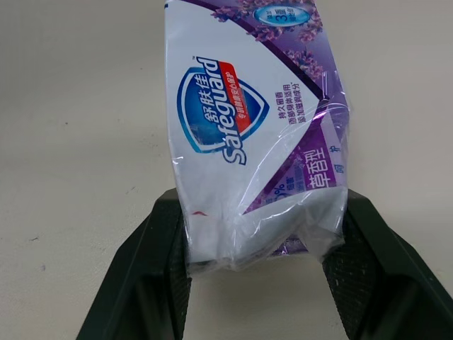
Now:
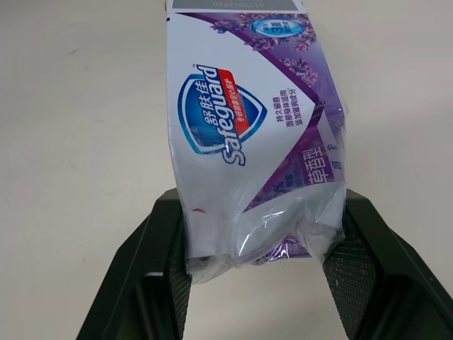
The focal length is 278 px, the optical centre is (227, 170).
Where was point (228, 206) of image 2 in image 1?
moved
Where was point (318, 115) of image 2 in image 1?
moved
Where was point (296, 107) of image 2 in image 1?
moved
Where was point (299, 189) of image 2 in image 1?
moved
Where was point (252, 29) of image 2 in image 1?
moved
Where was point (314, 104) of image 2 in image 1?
moved
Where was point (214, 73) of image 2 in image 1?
moved
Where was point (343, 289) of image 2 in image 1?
on the gripper
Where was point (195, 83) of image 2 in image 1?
moved
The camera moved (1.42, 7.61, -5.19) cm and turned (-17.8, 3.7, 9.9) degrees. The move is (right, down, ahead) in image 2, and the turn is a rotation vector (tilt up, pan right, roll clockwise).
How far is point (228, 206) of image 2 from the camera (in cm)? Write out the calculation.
In image 1: it moved, so can't triangulate
Depth ≈ 7.3 cm
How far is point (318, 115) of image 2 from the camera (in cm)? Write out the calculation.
In image 1: it moved, so can't triangulate
Depth ≈ 8.5 cm
